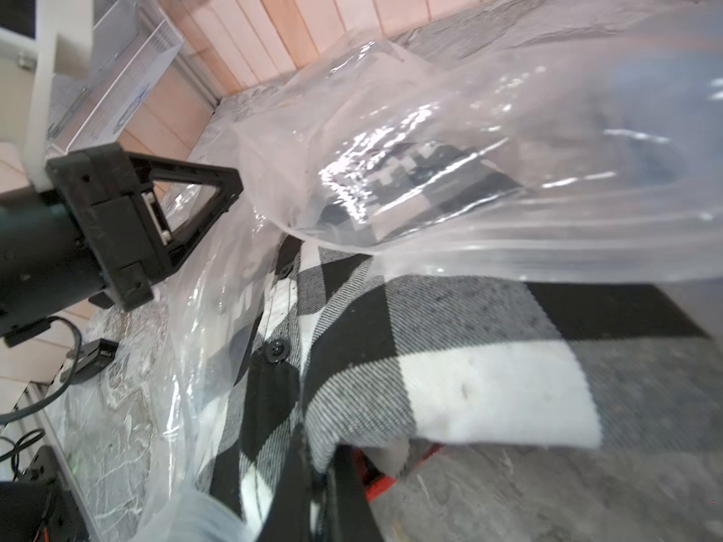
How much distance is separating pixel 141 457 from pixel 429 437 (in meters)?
0.396

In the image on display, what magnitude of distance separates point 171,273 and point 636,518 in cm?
26.1

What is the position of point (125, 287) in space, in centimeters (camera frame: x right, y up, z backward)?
(-11.3, -0.7, -13.1)

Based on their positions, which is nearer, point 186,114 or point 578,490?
point 578,490

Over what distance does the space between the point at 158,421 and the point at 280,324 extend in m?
0.286

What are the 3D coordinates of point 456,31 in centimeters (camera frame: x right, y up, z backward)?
(11.5, 28.0, -39.7)

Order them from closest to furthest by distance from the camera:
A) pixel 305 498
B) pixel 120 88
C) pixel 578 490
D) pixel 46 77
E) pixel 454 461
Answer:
pixel 305 498
pixel 46 77
pixel 578 490
pixel 454 461
pixel 120 88

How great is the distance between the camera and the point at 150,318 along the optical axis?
1.424 feet

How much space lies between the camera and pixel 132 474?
316 mm

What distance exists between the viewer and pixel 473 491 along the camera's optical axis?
7.87 inches

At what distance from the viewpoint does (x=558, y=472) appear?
19.0 cm

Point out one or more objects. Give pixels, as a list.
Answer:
- shirt [442,375]

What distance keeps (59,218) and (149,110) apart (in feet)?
2.207

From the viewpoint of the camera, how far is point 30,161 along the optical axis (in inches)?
4.38

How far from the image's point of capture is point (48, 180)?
113 mm

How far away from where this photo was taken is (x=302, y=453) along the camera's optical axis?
0.076 meters

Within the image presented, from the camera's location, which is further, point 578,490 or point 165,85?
point 165,85

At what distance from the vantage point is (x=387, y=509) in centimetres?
6.4
